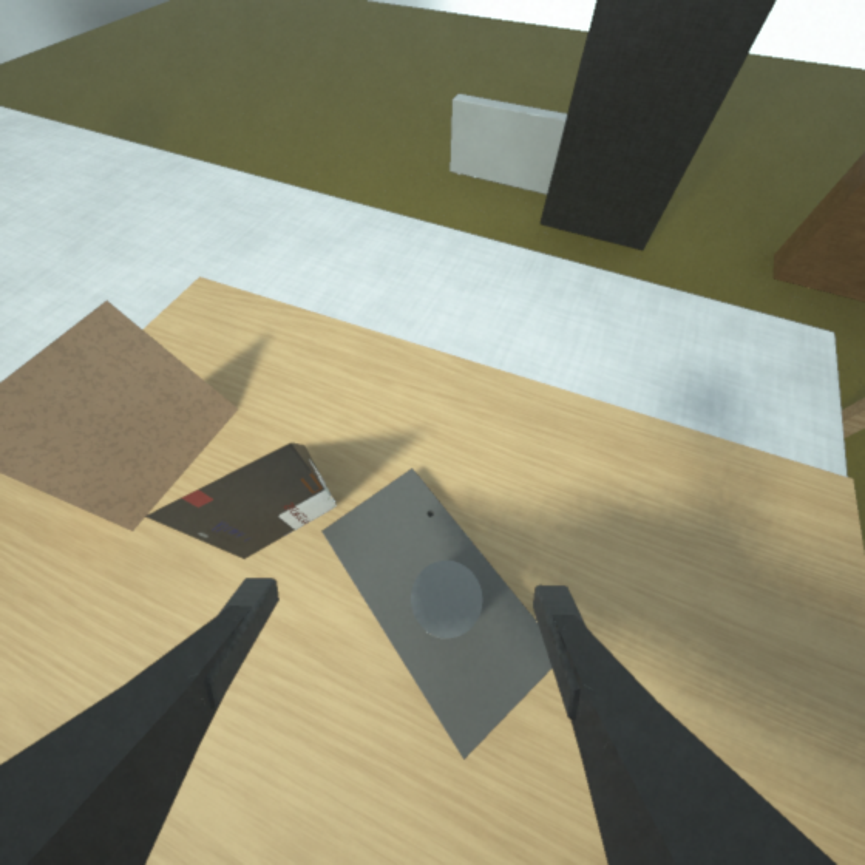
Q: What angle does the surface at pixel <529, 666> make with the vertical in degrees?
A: roughly 90°
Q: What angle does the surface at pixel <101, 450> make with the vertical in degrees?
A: roughly 28°
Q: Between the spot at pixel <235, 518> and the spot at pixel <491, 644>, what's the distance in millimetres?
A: roughly 146 millimeters
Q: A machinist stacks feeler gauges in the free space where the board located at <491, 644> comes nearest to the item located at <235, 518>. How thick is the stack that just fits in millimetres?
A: roughly 12 millimeters
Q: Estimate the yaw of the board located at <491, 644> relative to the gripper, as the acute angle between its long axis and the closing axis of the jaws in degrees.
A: roughly 51°
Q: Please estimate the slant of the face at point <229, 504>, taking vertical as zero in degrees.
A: roughly 0°
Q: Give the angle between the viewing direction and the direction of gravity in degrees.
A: roughly 29°
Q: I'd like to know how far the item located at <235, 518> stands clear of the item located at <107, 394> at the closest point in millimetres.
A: roughly 29 millimeters
